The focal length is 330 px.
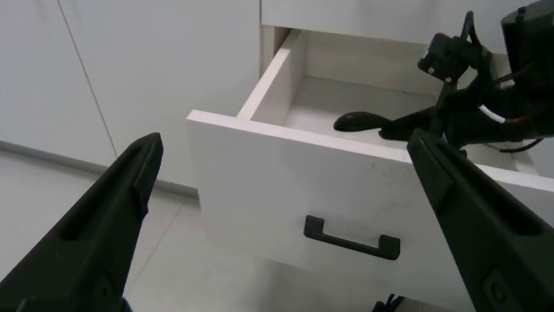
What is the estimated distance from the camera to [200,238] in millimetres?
777

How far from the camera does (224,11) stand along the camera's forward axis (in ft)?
1.655

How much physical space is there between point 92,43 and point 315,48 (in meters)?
0.424

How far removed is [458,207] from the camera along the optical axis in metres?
0.101

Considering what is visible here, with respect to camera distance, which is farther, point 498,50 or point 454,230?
point 498,50

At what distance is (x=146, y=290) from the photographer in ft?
2.247

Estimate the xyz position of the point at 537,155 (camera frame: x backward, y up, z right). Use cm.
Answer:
(-53.2, 0.1, 41.4)

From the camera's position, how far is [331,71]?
2.227 feet

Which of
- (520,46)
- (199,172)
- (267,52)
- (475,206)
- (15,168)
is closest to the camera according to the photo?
(475,206)

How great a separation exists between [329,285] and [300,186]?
1.531 ft

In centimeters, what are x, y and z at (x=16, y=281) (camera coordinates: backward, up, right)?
(-6.4, -2.6, -5.4)

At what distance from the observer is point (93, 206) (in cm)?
8.7

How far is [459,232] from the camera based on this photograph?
0.330 ft

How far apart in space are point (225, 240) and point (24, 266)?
1.228 ft

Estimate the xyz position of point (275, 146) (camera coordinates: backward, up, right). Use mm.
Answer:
(-306, 8, -2)

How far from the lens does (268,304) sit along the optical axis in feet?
2.211

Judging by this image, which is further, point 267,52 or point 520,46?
point 267,52

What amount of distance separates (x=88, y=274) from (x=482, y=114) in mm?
356

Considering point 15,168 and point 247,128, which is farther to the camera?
point 15,168

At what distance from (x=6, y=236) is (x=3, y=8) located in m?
0.520

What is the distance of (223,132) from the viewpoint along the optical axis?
313 millimetres

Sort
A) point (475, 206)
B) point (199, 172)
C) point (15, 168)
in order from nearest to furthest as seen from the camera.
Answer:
point (475, 206) → point (199, 172) → point (15, 168)

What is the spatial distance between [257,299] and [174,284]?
0.184m
